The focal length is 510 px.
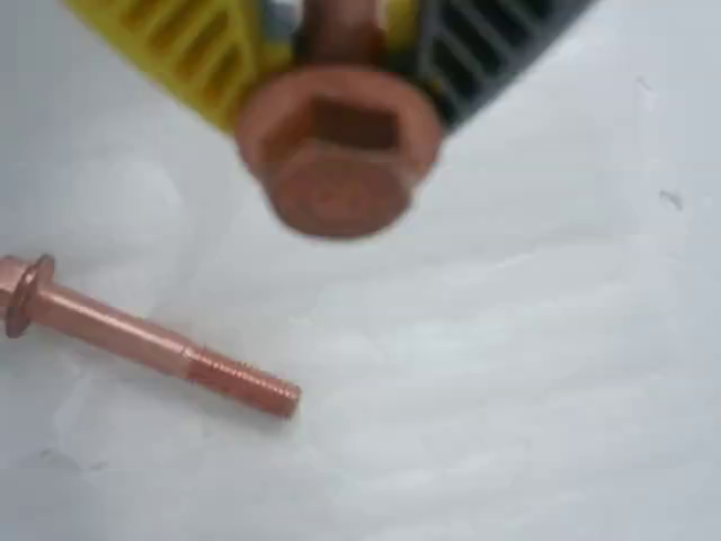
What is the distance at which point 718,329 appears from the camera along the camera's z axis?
9.22 inches

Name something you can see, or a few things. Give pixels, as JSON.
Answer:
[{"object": "bolt", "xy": [335, 153]}]
